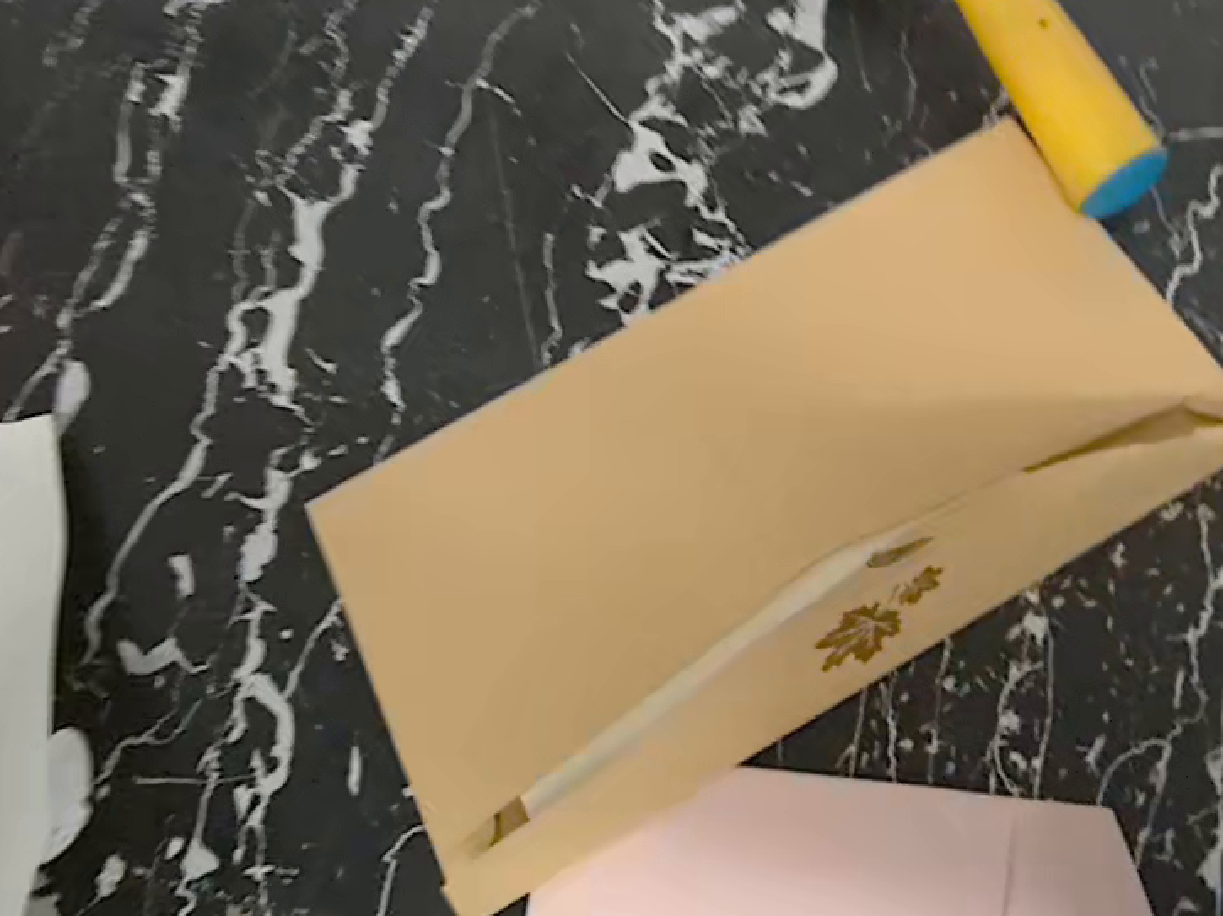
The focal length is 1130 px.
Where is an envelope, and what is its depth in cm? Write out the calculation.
Location: (812, 466)
Edge pixels: (385, 717), (1131, 266)
Apparent span = sqrt((1131 - 385)^2 + (717 - 266)^2) = 872 px
True span ≈ 21.6 cm
Depth = focal length * true span / apparent span = 1130 * 21.6 / 872 = 28.0 cm
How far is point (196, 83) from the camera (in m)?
0.349
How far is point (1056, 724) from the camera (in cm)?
25.6
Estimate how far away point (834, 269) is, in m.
0.305
